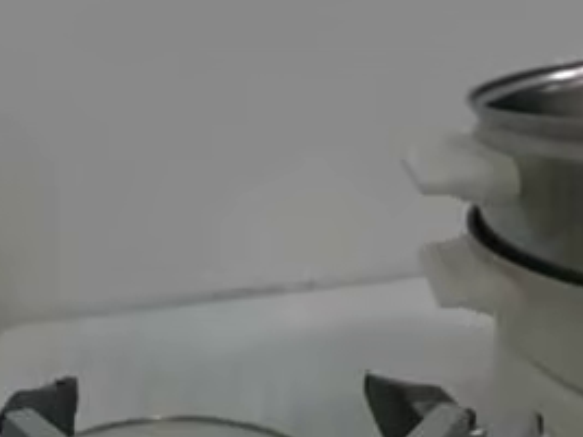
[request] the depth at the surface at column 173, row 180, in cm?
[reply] 73.4 centimetres
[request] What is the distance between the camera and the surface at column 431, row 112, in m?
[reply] 0.737 metres
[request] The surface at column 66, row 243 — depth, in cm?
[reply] 74.2 centimetres
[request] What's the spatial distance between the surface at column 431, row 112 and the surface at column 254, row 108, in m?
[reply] 0.173 metres
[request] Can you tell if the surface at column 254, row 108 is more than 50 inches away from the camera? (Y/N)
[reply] N
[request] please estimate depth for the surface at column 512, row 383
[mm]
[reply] 403 millimetres
